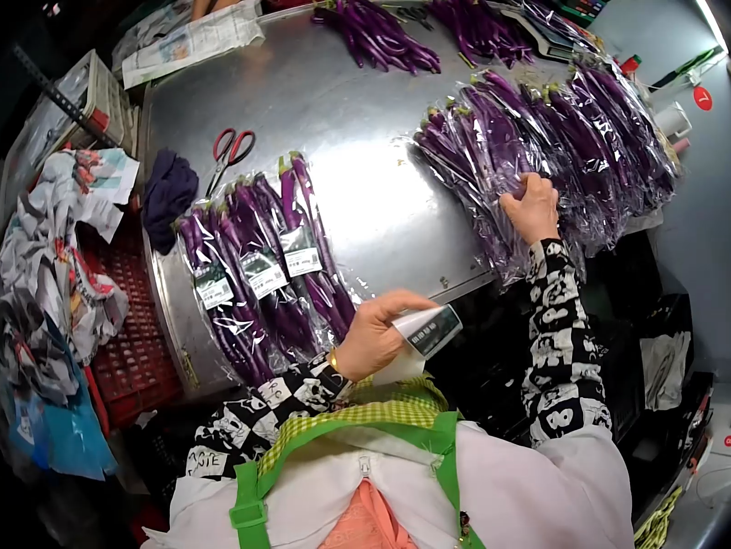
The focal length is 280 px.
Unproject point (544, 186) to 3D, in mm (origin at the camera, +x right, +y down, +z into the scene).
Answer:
(274, -136, 352)

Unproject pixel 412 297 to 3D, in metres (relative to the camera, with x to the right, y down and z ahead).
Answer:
(0.051, 0.025, 0.303)

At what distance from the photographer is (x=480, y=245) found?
0.574 metres

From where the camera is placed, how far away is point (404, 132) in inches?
23.37

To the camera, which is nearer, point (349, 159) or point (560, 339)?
point (560, 339)

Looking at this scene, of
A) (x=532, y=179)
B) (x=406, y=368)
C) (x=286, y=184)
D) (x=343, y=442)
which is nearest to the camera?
(x=343, y=442)

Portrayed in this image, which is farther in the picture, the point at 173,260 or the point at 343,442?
the point at 173,260

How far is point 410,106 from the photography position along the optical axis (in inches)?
24.18

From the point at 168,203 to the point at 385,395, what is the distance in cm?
57.4

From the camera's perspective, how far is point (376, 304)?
0.301 m

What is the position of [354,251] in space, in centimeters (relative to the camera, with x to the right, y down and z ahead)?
(-2.2, -4.6, 54.9)

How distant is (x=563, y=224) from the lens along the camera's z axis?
53.0 cm

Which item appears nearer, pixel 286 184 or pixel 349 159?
pixel 286 184

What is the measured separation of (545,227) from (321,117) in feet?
1.757

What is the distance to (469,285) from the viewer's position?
0.549 m

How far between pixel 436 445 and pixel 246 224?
470mm

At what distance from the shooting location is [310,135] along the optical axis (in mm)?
578

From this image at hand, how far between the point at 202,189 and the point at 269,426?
518mm

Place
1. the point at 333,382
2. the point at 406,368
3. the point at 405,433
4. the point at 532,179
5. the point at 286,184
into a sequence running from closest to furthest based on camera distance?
the point at 405,433, the point at 333,382, the point at 406,368, the point at 532,179, the point at 286,184

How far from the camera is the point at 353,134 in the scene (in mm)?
584

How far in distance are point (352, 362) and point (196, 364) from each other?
1.344ft

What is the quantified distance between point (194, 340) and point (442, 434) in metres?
0.536

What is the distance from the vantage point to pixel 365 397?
15.41 inches
